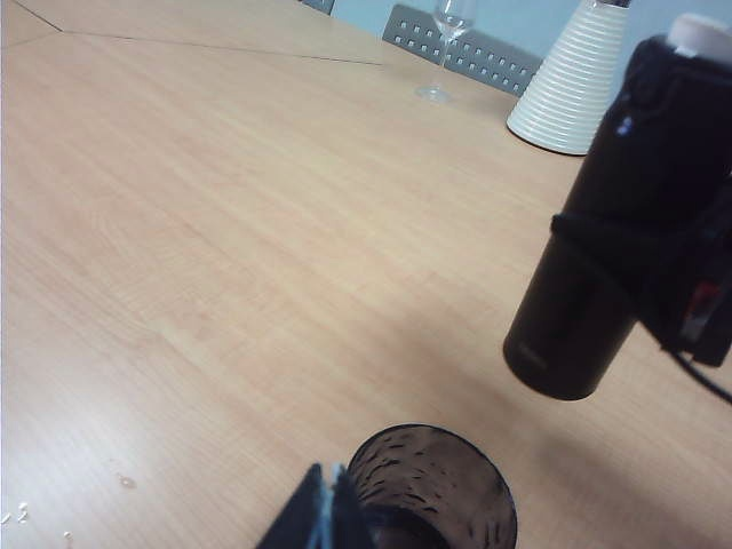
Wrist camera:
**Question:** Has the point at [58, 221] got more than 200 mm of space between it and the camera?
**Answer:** Yes

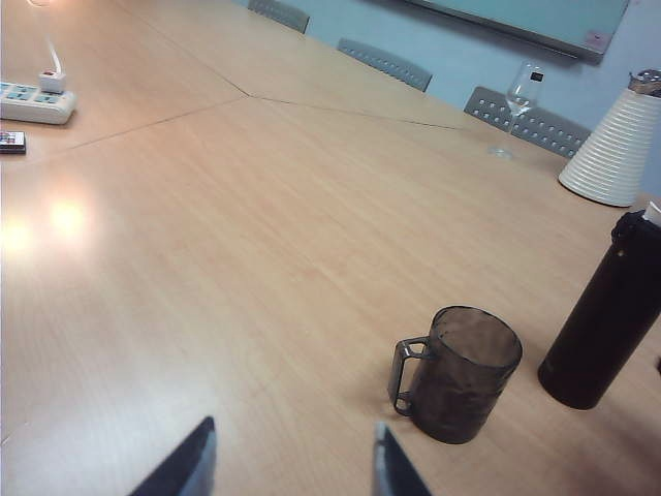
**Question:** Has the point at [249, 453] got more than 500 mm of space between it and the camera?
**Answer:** No

